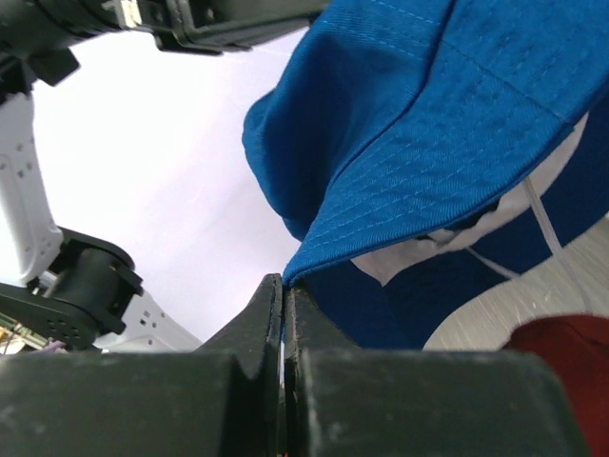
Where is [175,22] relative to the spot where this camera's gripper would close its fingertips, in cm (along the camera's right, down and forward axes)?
(-4.3, -10.1, 1.2)

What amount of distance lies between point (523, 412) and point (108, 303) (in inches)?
16.72

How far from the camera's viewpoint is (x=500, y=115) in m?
0.119

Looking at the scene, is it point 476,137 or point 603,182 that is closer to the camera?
point 476,137

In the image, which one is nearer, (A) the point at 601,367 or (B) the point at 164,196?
(A) the point at 601,367

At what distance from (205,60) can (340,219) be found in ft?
1.844

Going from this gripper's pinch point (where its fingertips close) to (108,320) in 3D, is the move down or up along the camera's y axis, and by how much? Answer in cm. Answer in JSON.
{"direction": "down", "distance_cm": 6.9}

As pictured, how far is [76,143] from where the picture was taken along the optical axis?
2.144ft

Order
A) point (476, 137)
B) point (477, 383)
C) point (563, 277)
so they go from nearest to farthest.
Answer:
point (477, 383)
point (476, 137)
point (563, 277)

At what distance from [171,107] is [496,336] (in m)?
0.557

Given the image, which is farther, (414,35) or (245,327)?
(414,35)

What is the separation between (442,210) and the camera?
11.9 cm

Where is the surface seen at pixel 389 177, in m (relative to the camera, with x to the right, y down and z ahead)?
(0.027, -0.016, 0.134)

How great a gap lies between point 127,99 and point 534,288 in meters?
0.621

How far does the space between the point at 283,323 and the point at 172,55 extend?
1.976 ft

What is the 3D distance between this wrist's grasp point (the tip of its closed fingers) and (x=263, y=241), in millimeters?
649

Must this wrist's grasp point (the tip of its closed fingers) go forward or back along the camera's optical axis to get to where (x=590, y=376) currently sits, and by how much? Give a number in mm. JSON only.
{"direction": "forward", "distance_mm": 22}

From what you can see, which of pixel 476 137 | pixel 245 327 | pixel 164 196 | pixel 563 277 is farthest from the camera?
pixel 164 196

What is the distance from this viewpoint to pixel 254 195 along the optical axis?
29.10 inches

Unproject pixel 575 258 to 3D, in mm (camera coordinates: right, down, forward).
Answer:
(303, 34, 467)

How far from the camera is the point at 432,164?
0.421 feet

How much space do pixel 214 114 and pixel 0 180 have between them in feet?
1.321

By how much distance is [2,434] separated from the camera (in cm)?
2.9

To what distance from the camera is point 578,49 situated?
105mm

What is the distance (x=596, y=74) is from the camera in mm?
102

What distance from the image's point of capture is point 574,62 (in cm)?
10.6

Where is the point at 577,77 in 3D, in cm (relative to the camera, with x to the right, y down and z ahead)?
(6.9, -3.8, 10.5)
